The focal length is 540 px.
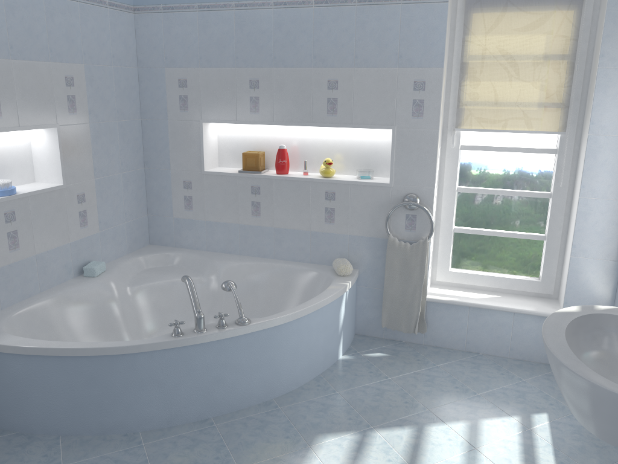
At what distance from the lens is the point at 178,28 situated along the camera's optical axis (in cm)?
339

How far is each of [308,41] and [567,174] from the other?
168 cm

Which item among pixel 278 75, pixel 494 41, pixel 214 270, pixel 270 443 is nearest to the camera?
pixel 270 443

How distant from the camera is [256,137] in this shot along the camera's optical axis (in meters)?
3.60

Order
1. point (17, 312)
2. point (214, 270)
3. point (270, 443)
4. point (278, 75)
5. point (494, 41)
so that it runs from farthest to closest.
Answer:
point (214, 270)
point (278, 75)
point (494, 41)
point (17, 312)
point (270, 443)

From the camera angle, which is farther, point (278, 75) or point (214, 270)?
point (214, 270)

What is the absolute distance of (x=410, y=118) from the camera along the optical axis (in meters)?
3.06

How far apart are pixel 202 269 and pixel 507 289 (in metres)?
1.95

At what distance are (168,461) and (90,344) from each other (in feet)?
2.01

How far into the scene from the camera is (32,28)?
2722mm

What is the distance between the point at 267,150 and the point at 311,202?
515 millimetres

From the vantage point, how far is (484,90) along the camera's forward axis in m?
3.06

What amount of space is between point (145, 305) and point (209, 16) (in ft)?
6.00

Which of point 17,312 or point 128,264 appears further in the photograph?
point 128,264

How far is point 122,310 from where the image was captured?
318 cm

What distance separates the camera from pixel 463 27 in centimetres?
301

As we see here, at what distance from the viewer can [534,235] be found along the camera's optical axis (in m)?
3.19

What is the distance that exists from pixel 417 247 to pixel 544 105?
1054 millimetres

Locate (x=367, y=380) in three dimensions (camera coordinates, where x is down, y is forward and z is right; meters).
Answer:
(0.82, 2.95, 0.32)

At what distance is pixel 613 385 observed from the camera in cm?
134

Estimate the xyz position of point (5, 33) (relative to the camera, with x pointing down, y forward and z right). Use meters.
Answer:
(-0.96, 2.58, -1.46)

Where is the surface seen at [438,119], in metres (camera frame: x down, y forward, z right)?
(-0.63, 3.01, 0.73)

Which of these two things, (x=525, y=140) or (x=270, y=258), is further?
(x=270, y=258)
